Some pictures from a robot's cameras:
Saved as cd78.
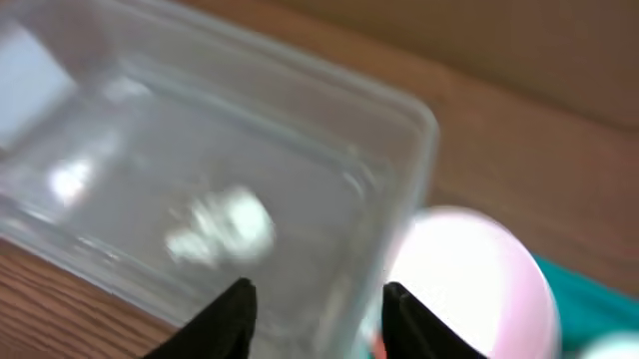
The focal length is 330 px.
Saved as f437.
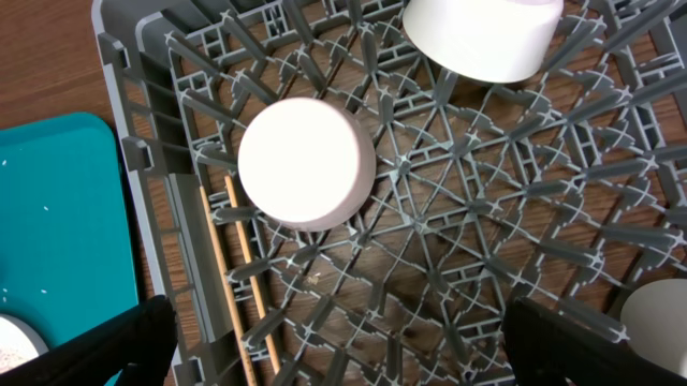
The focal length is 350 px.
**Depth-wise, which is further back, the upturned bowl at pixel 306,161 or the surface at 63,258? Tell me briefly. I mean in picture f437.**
Farther: the surface at 63,258

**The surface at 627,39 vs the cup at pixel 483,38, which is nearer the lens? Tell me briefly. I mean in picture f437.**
Should be the cup at pixel 483,38.

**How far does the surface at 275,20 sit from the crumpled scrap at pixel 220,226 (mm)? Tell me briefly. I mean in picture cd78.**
roughly 264 millimetres

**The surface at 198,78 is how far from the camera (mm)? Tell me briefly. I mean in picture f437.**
About 373 millimetres.

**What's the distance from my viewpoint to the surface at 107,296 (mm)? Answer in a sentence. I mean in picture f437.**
The camera is 392 millimetres from the surface at 107,296.

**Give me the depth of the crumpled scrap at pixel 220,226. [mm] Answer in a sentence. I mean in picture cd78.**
The crumpled scrap at pixel 220,226 sits about 273 millimetres away.

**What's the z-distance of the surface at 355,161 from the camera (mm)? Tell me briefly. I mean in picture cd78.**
Roughly 308 millimetres.

